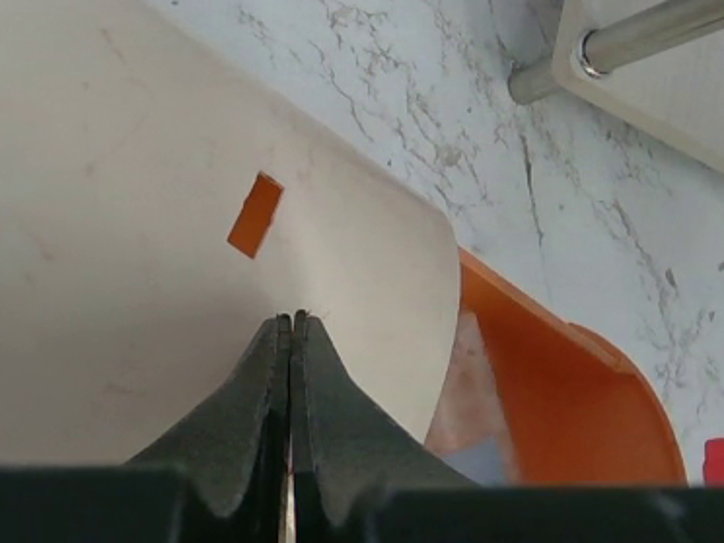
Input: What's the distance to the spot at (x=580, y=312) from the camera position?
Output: Maybe 20.6 in.
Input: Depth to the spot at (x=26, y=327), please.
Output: Close to 5.1 in.
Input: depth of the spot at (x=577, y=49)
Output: The spot at (x=577, y=49) sits about 17.6 in away.
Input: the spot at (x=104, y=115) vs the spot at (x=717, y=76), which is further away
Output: Looks like the spot at (x=717, y=76).
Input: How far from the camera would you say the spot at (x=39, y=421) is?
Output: Around 5.2 in.
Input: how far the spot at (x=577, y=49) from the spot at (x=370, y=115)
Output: Around 4.9 in.
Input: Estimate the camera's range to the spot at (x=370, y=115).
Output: Somewhere near 17.9 in.
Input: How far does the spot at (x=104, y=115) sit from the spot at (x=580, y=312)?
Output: Estimated: 16.9 in.
